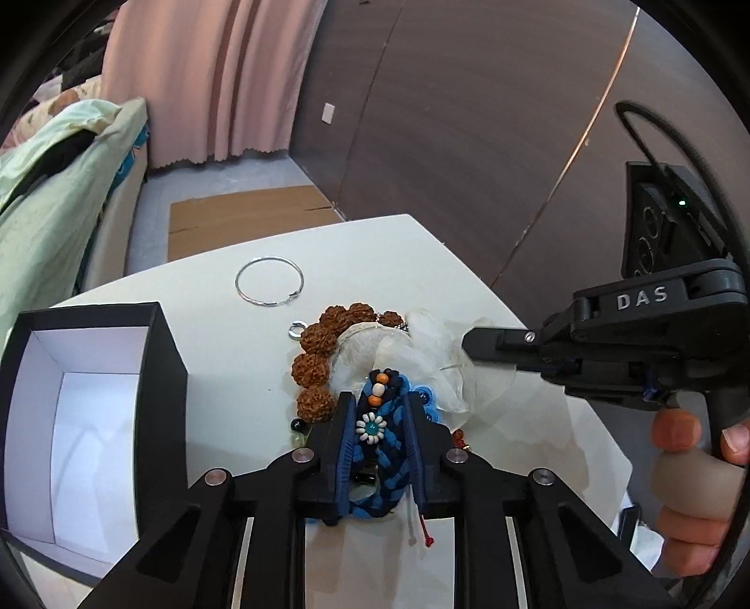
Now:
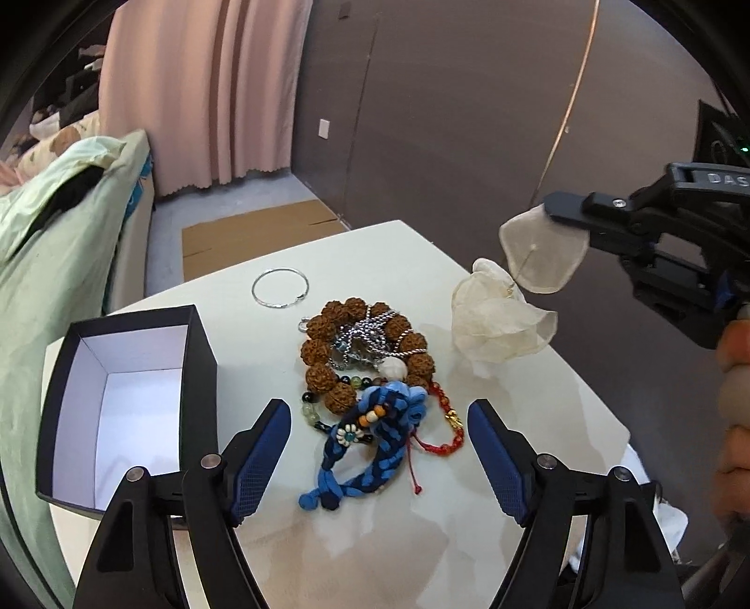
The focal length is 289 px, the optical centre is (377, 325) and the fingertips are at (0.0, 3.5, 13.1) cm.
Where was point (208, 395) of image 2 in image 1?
[174, 410]
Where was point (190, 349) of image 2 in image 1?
[150, 355]
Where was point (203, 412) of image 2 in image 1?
[165, 430]
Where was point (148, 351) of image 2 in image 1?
[106, 352]
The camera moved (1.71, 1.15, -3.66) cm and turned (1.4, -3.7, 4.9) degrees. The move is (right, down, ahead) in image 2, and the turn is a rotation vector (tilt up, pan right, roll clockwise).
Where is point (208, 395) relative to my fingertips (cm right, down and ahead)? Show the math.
In image 1: (174, 410)
Lens distortion: too large to triangulate
Depth: about 14.5 cm
Right of the camera: about -9.9 cm
Down from the camera: about 4.1 cm
Offset = (right, down, depth) - fingertips = (-9.9, 4.1, 14.5) - (0.0, 3.5, 13.1) = (-9.9, 0.6, 1.4) cm
Between the fingers? no
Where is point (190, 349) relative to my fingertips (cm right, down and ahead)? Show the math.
In image 1: (150, 355)
Lens distortion: too large to triangulate
Depth: about 12.2 cm
Right of the camera: about -9.3 cm
Down from the camera: about 1.2 cm
Offset = (right, down, depth) - fingertips = (-9.3, 1.2, 12.2) - (0.0, 3.5, 13.1) = (-9.3, -2.3, -0.9) cm
Between the fingers? no
